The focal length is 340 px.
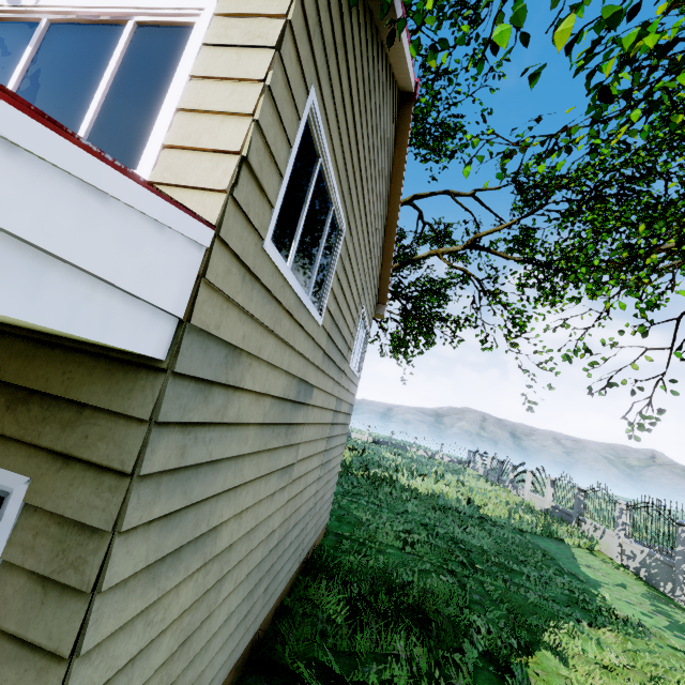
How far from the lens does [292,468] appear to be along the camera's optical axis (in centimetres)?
434

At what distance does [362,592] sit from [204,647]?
448 centimetres

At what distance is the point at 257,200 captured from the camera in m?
2.18

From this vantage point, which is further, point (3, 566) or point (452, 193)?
point (452, 193)

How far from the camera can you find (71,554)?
154cm

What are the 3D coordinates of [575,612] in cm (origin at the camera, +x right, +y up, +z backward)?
(527, -612, -775)

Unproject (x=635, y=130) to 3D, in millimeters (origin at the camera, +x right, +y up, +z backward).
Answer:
(3354, 2434, -3924)

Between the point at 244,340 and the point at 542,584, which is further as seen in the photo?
the point at 542,584

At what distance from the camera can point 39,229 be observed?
3.31 ft

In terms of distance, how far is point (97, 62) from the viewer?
7.65 feet

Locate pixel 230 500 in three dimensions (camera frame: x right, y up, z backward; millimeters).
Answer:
(-873, -1232, -2674)

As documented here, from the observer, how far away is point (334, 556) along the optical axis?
7.72 m

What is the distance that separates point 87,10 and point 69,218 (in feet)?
8.24

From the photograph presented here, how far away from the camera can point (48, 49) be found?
243cm

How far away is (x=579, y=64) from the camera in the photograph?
12.7 ft

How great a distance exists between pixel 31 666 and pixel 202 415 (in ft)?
3.96

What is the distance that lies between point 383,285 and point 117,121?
311 inches

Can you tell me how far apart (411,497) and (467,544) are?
16.4 feet

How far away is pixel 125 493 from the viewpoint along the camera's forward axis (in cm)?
157

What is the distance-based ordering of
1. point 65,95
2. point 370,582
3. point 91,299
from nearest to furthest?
point 91,299 < point 65,95 < point 370,582

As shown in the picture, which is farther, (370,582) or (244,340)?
(370,582)

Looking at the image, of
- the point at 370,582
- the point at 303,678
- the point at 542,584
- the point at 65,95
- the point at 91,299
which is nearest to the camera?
the point at 91,299

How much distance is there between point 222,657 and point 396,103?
27.8 feet
